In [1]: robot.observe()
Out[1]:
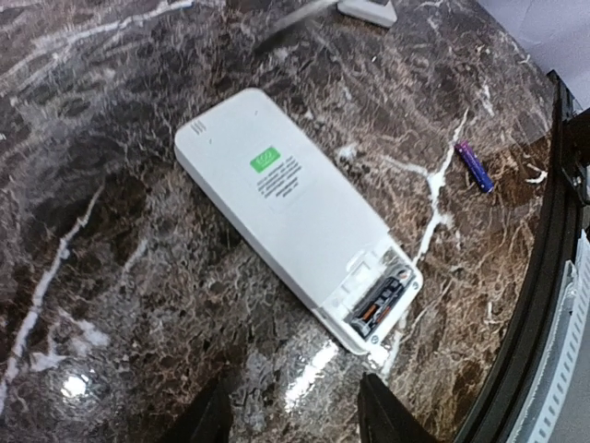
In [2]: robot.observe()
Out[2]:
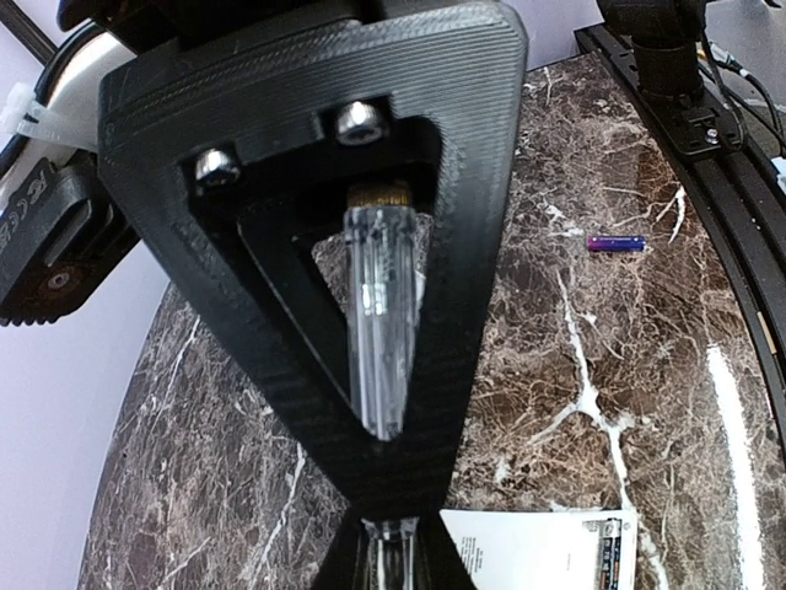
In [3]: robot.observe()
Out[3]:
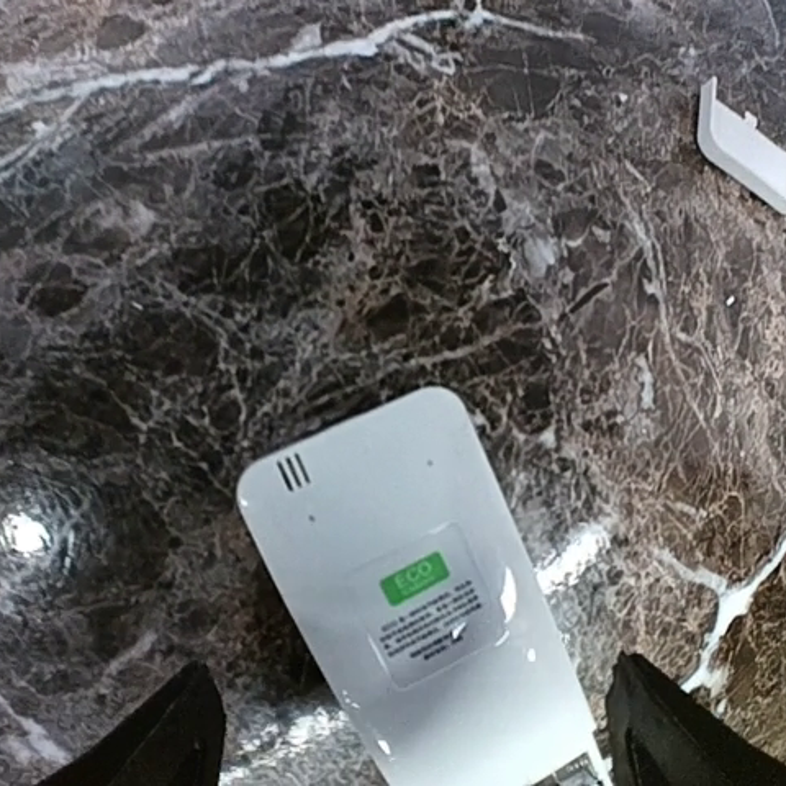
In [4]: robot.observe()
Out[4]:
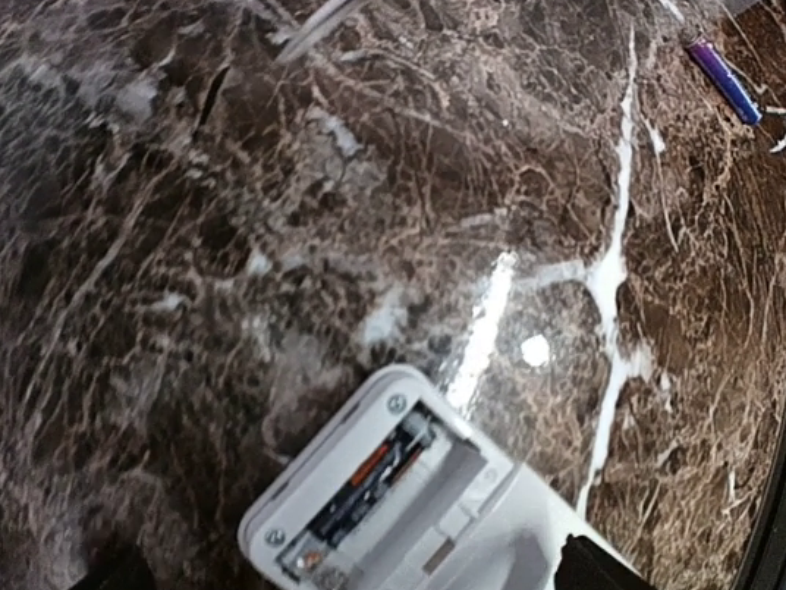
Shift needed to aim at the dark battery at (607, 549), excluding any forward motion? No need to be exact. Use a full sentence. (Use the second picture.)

To face the dark battery at (607, 549) head-on, the hand should translate 4 in right and 4 in down.

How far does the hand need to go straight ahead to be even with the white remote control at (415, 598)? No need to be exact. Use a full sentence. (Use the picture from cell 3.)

The along-axis distance from the fingertips to the white remote control at (415, 598) works out to 1 in.

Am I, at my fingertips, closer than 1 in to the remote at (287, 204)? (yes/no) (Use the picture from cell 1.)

No

